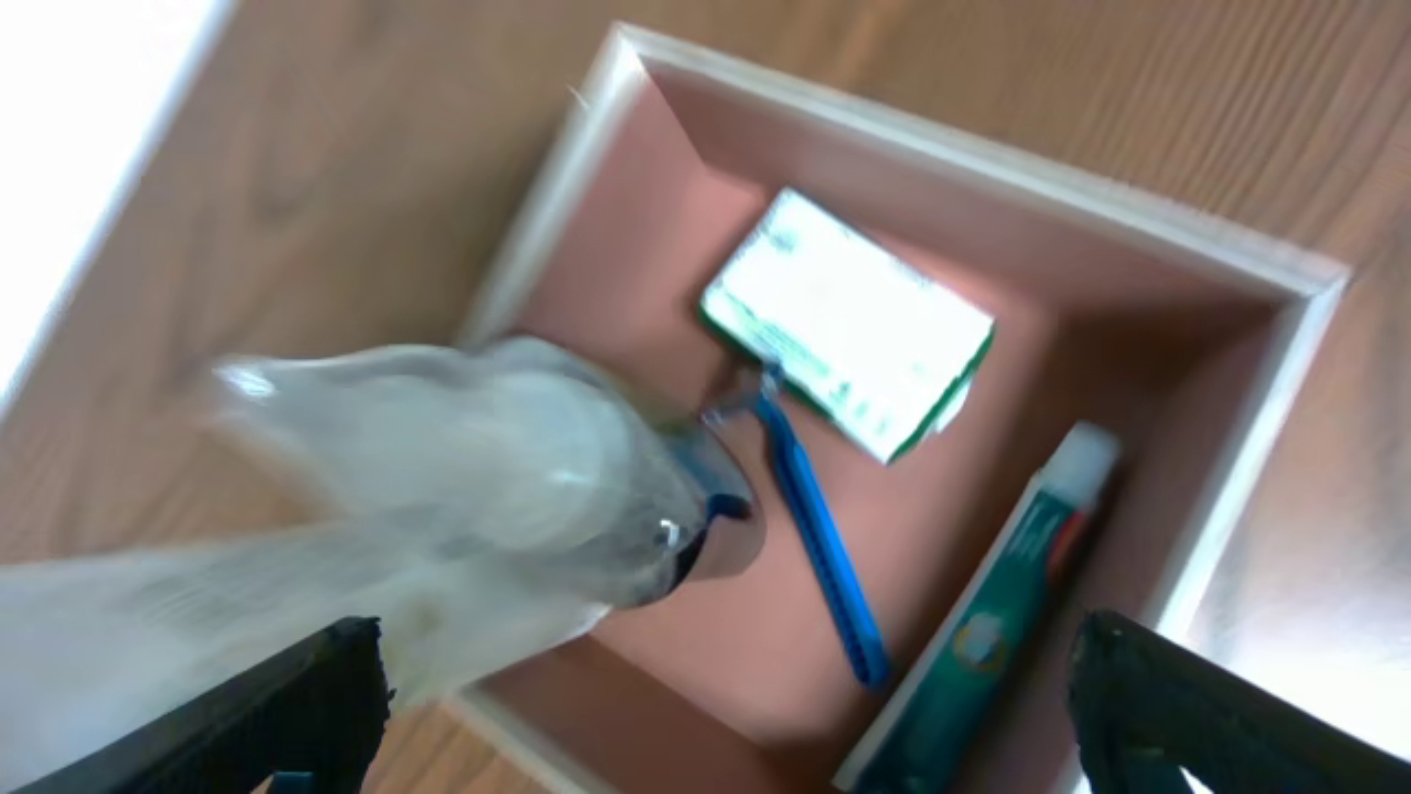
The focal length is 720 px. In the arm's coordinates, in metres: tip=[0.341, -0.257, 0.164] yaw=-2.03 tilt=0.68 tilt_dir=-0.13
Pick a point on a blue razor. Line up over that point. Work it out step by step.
Blue razor: at (816, 530)
Going straight down, the gripper lands at: (826, 576)
Offset right in the picture ≈ -0.004 m
Offset up in the picture ≈ 0.016 m
Picture right, in the arm's axes = (cos(yaw), sin(yaw)) = (cos(-2.03), sin(-2.03)) = (-0.443, -0.896)
Picture up, in the arm's axes = (-sin(yaw), cos(yaw)) = (0.896, -0.443)
Move = offset right × picture right + offset up × picture up = -0.004 × (-0.443, -0.896) + 0.016 × (0.896, -0.443) = (0.016, -0.004) m
Goal = tip + move = (0.341, -0.257) + (0.016, -0.004) = (0.357, -0.261) m
Distance to move = √(0.016² + (-0.004)²) = 0.016 m
Already lined up (within 0.02 m)? 0.016 < 0.02, so yes
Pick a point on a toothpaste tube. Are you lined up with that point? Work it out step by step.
Toothpaste tube: at (1004, 629)
Going straight down, the gripper lands at: (826, 576)
Offset right in the picture ≈ 0.056 m
Offset up in the picture ≈ -0.015 m
Picture right, in the arm's axes = (cos(yaw), sin(yaw)) = (cos(-2.03), sin(-2.03)) = (-0.443, -0.896)
Picture up, in the arm's axes = (-sin(yaw), cos(yaw)) = (0.896, -0.443)
Move = offset right × picture right + offset up × picture up = 0.056 × (-0.443, -0.896) + (-0.015) × (0.896, -0.443) = (-0.038, -0.044) m
Goal = tip + move = (0.341, -0.257) + (-0.038, -0.044) = (0.303, -0.301) m
Distance to move = √((-0.038)² + (-0.044)²) = 0.058 m
Lined up (within 0.02 m)? 0.058 ≥ 0.02, so no
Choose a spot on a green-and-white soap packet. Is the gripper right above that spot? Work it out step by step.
Green-and-white soap packet: at (849, 325)
Going straight down, the gripper lands at: (826, 576)
Offset right in the picture ≈ 0.011 m
Offset up in the picture ≈ 0.084 m
Picture right, in the arm's axes = (cos(yaw), sin(yaw)) = (cos(-2.03), sin(-2.03)) = (-0.443, -0.896)
Picture up, in the arm's axes = (-sin(yaw), cos(yaw)) = (0.896, -0.443)
Move = offset right × picture right + offset up × picture up = 0.011 × (-0.443, -0.896) + 0.084 × (0.896, -0.443) = (0.070, -0.047) m
Goal = tip + move = (0.341, -0.257) + (0.070, -0.047) = (0.411, -0.304) m
Distance to move = √(0.070² + (-0.047)²) = 0.084 m
Lined up (within 0.02 m)? 0.084 ≥ 0.02, so no
